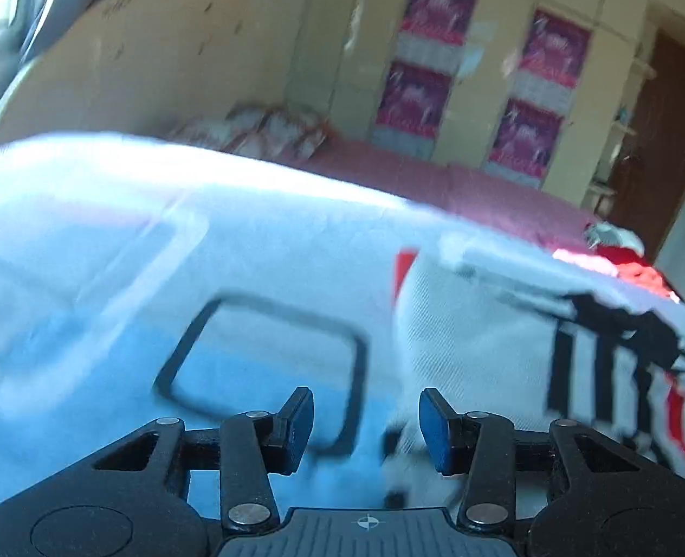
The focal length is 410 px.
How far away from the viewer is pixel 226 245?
29.5 cm

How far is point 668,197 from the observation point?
2601 mm

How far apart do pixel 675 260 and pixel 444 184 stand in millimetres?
2661

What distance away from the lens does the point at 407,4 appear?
6.625 feet

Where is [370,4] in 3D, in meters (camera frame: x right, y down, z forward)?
(0.142, -1.656, 2.058)

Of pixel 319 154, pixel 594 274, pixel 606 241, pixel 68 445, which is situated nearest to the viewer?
pixel 68 445

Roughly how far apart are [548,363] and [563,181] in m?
2.608

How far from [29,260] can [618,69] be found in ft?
9.477

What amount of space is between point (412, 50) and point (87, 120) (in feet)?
6.386

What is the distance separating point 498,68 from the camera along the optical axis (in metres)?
2.112

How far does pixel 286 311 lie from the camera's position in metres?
0.245

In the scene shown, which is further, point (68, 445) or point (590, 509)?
point (68, 445)

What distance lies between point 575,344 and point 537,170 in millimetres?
2496

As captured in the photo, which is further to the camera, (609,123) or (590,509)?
(609,123)

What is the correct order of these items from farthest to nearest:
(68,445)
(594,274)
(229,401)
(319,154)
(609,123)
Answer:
(609,123) → (319,154) → (594,274) → (229,401) → (68,445)

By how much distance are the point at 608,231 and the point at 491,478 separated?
1.723m

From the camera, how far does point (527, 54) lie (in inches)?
79.57

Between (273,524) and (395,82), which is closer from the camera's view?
(273,524)

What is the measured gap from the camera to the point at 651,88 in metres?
2.214

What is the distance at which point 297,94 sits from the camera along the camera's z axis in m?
2.428

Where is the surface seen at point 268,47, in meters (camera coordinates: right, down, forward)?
(-0.397, -1.199, 1.855)

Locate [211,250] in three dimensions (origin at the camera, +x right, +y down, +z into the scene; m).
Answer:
(-0.095, -0.021, 0.284)

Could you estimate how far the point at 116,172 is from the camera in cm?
37.4
